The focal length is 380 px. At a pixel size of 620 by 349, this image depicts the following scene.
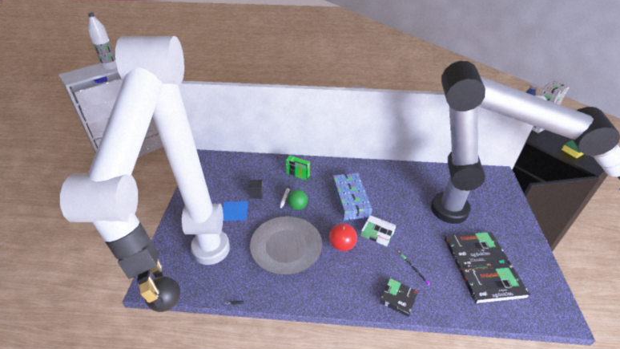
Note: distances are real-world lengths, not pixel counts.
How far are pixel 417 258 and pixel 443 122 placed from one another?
0.501 m

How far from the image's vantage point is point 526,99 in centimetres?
96.9

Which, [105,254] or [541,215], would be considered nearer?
[541,215]

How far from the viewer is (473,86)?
3.032 ft

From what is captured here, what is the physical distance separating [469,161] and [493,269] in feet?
1.019

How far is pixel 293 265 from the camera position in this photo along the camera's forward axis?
1.096 meters

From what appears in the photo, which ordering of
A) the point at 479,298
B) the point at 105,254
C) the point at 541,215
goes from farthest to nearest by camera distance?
the point at 105,254 → the point at 541,215 → the point at 479,298

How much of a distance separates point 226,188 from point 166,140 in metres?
0.562

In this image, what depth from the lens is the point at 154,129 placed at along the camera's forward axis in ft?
8.497

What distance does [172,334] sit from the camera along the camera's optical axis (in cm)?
171.4

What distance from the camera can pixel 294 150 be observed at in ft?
4.827

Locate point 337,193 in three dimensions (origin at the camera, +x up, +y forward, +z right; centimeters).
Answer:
(-6.5, 129.3, 9.3)

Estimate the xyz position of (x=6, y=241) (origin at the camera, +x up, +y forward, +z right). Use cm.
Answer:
(-37.3, 207.7, -168.7)

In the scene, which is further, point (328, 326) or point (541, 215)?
point (328, 326)

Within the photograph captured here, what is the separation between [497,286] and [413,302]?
0.244 meters

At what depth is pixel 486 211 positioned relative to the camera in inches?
50.33

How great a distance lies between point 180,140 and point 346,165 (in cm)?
76.4

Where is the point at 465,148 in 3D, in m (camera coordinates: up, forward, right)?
(0.073, 1.062, 0.429)

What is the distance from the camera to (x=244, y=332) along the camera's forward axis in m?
1.727

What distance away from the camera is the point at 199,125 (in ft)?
4.666

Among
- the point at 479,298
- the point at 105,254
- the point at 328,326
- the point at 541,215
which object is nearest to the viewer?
the point at 479,298

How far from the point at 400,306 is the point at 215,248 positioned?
0.536 metres
